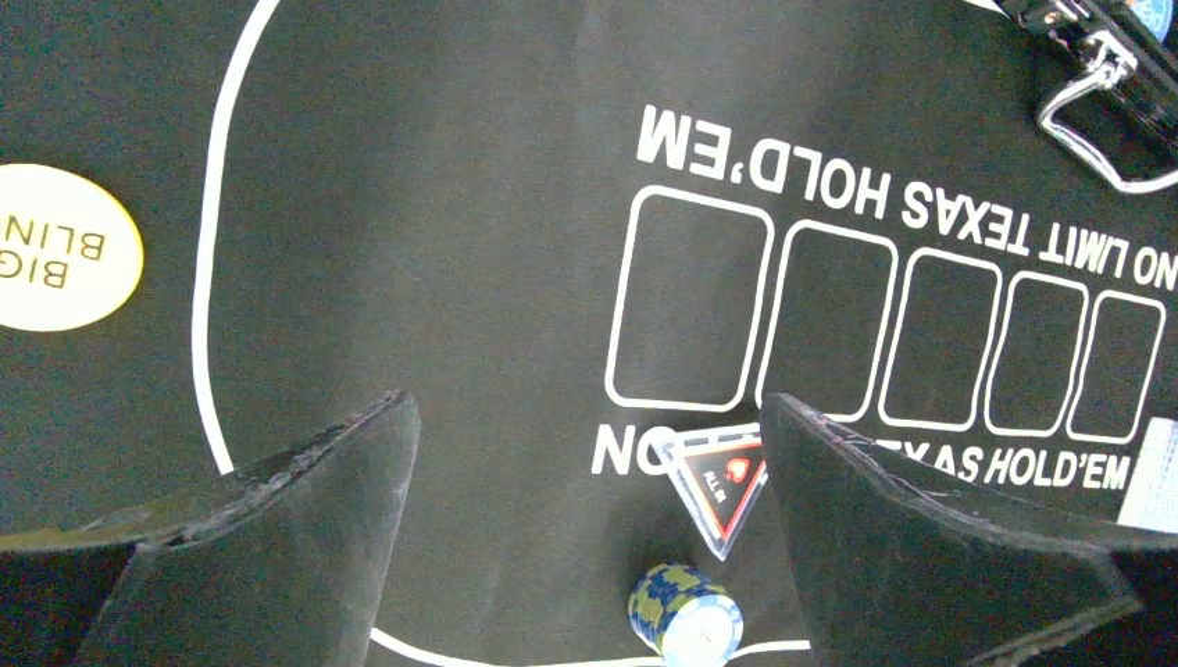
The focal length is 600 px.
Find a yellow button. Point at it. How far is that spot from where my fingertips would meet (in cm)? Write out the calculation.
Where the fingertips would meet: pixel (583, 406), depth: about 14.9 cm
Yellow button: pixel (71, 243), depth: about 18.4 cm
Ahead = object depth - fingertip depth = 18.4 - 14.9 = 3.5 cm
Right of the fingertips: about -16.0 cm
Down from the fingertips: about -4.6 cm
Distance = sqrt(ahead^2 + right^2 + down^2) = sqrt(3.5^2 + (-16.0)^2 + (-4.6)^2) = 17.0 cm
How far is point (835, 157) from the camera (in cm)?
28.0
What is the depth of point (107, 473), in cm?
19.8
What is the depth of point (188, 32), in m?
0.189
